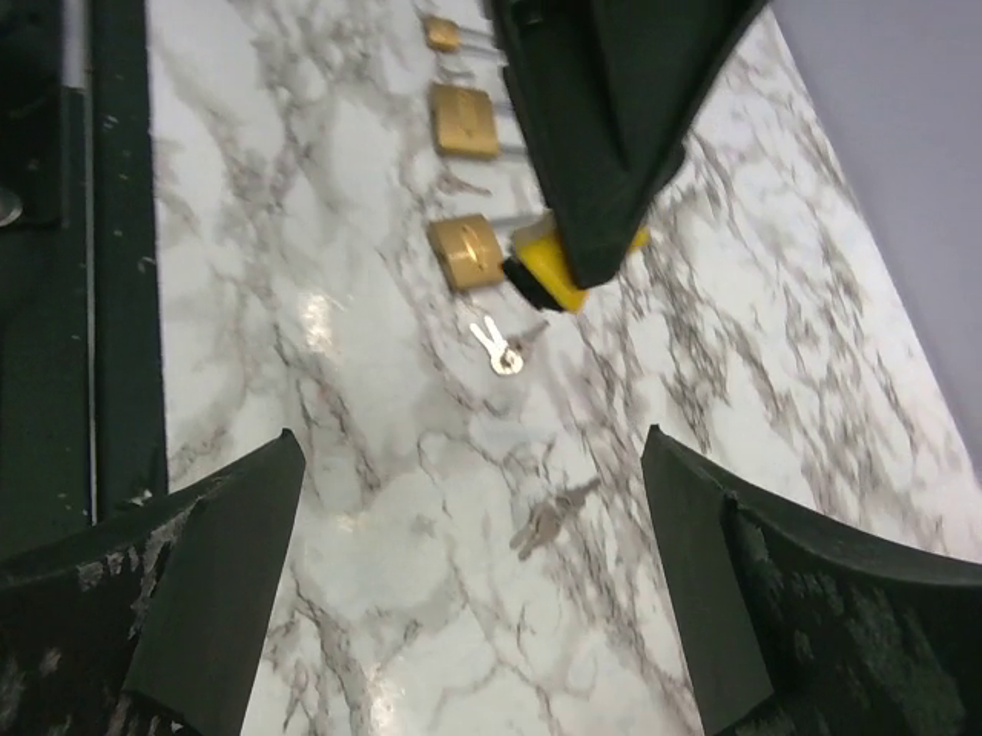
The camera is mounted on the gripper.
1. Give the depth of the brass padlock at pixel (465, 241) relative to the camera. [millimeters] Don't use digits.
four hundred forty-seven millimetres
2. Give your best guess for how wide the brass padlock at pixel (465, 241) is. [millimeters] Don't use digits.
forty-eight millimetres
